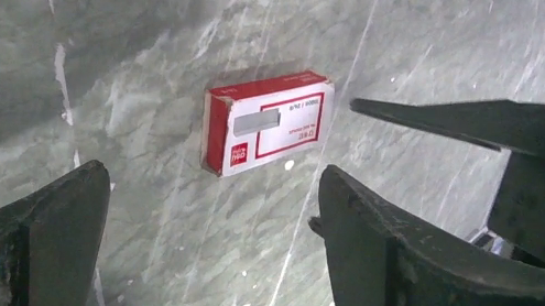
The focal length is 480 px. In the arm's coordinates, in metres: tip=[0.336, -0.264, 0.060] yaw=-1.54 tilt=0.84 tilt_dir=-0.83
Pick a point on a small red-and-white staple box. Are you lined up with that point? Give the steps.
Small red-and-white staple box: pixel (265, 116)
Going straight down, the gripper lands at: (127, 116)
Gap right in the image: about 0.061 m
Gap up in the image: about -0.010 m
Image right, in the arm's axes = (cos(yaw), sin(yaw)) = (cos(-1.54), sin(-1.54)) = (0.031, -1.000)
Image up, in the arm's axes = (-sin(yaw), cos(yaw)) = (1.000, 0.031)
Move = gap right * image right + gap up * image up = 0.061 * (0.031, -1.000) + (-0.010) * (1.000, 0.031) = (-0.008, -0.061) m
Target = tip + move = (0.336, -0.264) + (-0.008, -0.061) = (0.328, -0.325) m
Distance to move = sqrt((-0.008)^2 + (-0.061)^2) = 0.062 m
Lined up (within 0.02 m)? 0.062 >= 0.02, so no
